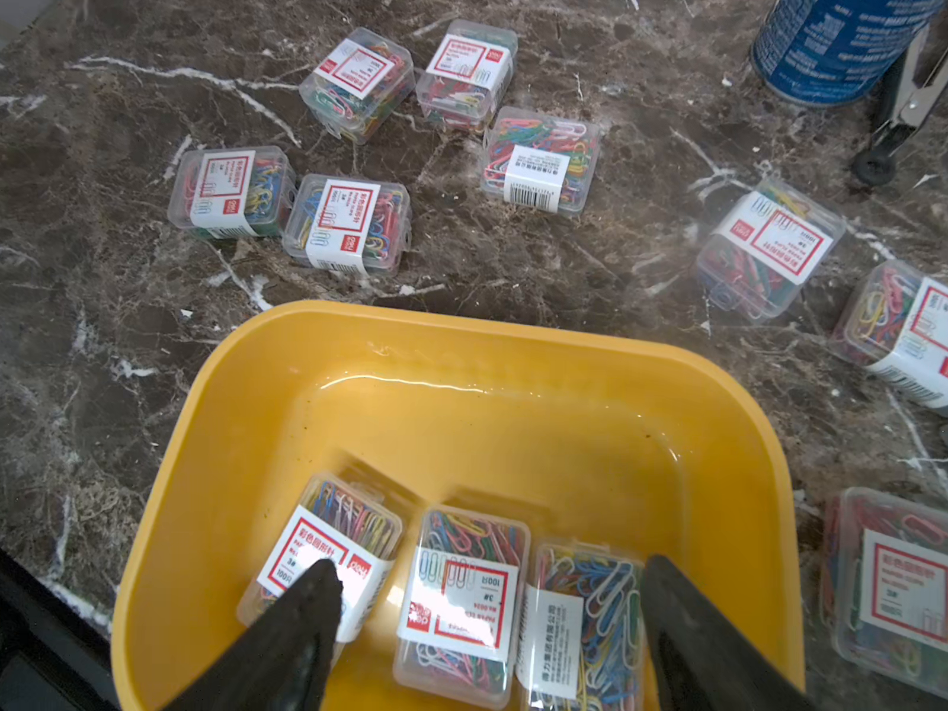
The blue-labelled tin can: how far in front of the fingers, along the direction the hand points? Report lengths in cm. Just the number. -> 23.4
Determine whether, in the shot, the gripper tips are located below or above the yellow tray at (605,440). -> below
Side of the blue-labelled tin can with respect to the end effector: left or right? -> right
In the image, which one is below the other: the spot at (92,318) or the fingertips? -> the fingertips
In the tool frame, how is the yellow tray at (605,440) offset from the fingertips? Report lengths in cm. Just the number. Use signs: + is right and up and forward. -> [+6.1, -4.8, +11.2]
